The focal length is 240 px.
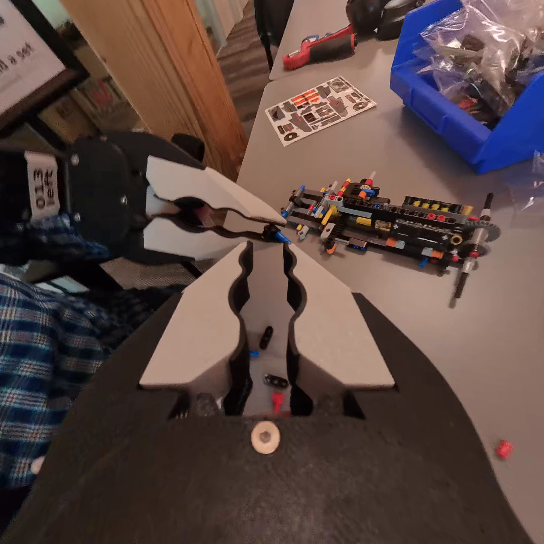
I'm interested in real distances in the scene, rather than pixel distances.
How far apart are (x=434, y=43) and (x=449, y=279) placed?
293mm

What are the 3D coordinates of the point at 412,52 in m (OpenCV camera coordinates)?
(0.188, -0.294, 0.324)

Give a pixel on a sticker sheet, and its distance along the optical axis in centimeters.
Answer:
(321,108), 43.5 centimeters

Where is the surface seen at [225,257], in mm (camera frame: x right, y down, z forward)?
(-22, -7, 114)

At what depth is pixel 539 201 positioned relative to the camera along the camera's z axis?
0.24 metres

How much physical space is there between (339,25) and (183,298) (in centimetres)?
85.8

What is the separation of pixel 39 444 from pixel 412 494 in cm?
26.0

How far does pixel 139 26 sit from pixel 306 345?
63.7 centimetres

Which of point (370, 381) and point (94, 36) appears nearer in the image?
point (370, 381)

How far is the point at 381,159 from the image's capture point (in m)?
0.33

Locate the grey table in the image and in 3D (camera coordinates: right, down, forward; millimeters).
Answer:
(427,329), at (132, 48, 211)

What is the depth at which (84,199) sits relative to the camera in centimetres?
17.3

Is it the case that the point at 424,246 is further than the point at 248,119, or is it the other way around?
the point at 248,119

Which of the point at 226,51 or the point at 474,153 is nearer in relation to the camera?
the point at 474,153

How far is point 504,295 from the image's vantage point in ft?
0.68

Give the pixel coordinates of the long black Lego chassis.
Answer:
(387,225)

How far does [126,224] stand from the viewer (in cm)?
17.4

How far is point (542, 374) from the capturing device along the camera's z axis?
17.6 centimetres

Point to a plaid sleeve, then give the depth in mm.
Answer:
[24,355], 201 mm

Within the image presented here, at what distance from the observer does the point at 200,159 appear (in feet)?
0.64

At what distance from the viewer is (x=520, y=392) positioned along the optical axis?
17.5 centimetres
